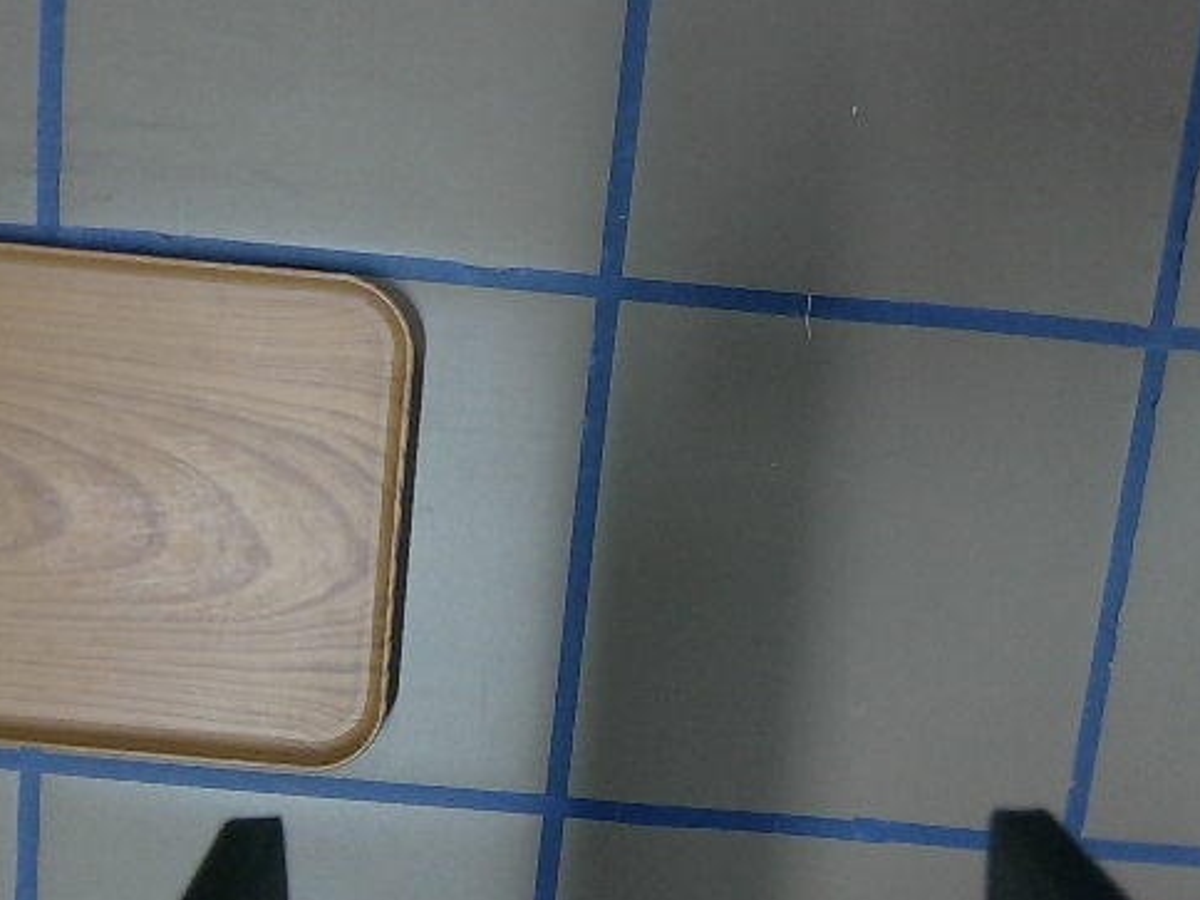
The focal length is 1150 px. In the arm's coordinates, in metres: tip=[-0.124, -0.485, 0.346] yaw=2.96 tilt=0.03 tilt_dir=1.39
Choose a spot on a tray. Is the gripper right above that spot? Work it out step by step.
Tray: at (65, 489)
Spot straight below the gripper: (568, 452)
Error right in the picture ≈ -0.222 m
Error up in the picture ≈ -0.014 m
Picture right, in the arm's axes = (cos(yaw), sin(yaw)) = (cos(2.96), sin(2.96)) = (-0.984, 0.181)
Picture up, in the arm's axes = (-sin(yaw), cos(yaw)) = (-0.181, -0.984)
Move = error right × picture right + error up × picture up = -0.222 × (-0.984, 0.181) + (-0.014) × (-0.181, -0.984) = (0.221, -0.026) m
New position = tip + move = (-0.124, -0.485) + (0.221, -0.026) = (0.097, -0.511) m
Length of the move = √(0.221² + (-0.026)²) = 0.223 m
Lined up (within 0.02 m)? 0.223 ≥ 0.02, so no
